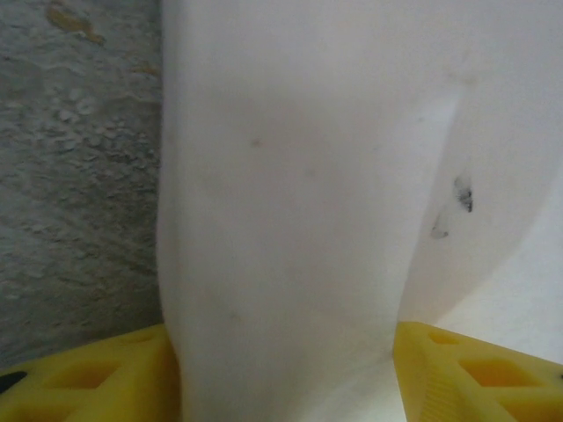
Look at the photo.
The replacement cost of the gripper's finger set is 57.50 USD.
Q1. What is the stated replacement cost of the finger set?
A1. The stated replacement cost is 57.50 USD.

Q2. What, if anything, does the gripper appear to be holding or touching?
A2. A white, smooth, sheet-like material

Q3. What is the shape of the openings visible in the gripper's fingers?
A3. The openings are roughly four-sided.

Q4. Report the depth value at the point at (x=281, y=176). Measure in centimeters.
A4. 9.5 centimeters

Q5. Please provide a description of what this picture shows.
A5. The picture shows a close view of a pale, smooth material with a few dark marks, lying beside a mottled grey surface, with two yellow gripper fingers at the lower edge.

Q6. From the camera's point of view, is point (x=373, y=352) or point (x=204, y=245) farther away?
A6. Point (x=373, y=352)

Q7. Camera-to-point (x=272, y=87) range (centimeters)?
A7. 9.2 centimeters

